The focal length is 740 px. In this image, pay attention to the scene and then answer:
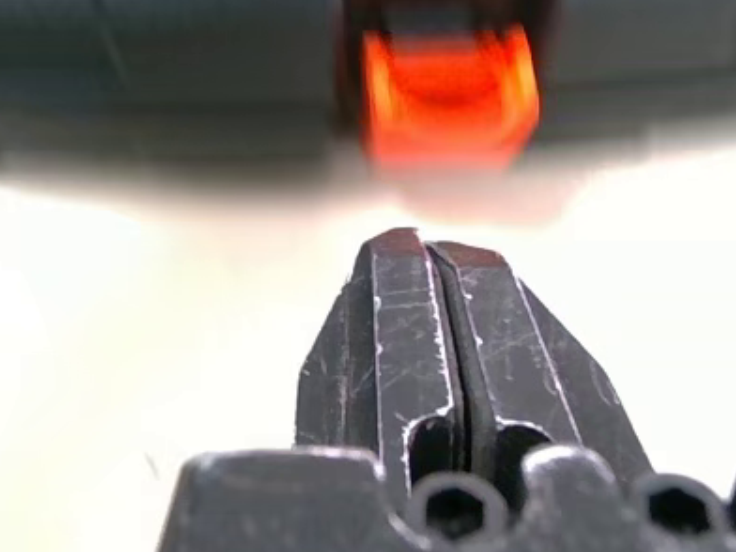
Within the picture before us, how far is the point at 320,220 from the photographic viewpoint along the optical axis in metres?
0.167

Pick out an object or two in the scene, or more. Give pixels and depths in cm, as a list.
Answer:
- orange latch (451, 92): 13.9 cm

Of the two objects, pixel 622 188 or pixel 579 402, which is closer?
pixel 579 402

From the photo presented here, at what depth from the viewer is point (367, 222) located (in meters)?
0.168

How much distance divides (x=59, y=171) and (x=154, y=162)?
2.2 centimetres

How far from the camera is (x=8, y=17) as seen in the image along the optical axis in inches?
5.14

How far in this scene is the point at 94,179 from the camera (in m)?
0.168

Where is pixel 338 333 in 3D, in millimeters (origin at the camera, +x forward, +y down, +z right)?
(75, 6, -3)

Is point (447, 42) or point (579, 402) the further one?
point (447, 42)

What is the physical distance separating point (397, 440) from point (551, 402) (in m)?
0.014

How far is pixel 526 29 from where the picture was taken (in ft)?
0.458

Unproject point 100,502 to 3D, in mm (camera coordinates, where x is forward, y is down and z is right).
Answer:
(142, 42, -50)

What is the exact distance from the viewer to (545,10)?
5.28 inches

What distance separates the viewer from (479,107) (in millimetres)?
139

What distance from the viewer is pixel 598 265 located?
0.550 feet

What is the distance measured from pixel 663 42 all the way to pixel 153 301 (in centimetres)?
11.5

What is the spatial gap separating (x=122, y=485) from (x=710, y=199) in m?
0.143
